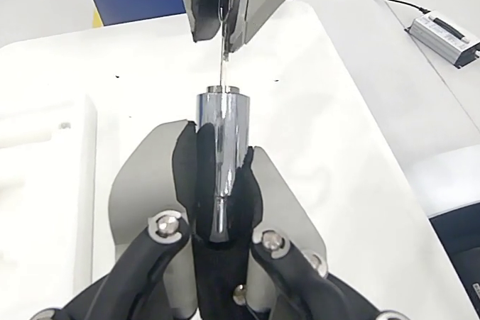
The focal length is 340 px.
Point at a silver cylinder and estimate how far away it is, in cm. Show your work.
Position in the image: (222, 108)
Edge pixels: (222, 90), (222, 241)
Size in pixels = 241 - 90 = 151 px
True size ≈ 5.2 cm
Distance = focal length × true size / size in pixels = 340 × 5.2 / 151 = 11.7 cm
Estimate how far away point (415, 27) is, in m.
1.422
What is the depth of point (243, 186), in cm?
11.6
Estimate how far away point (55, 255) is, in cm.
35.3
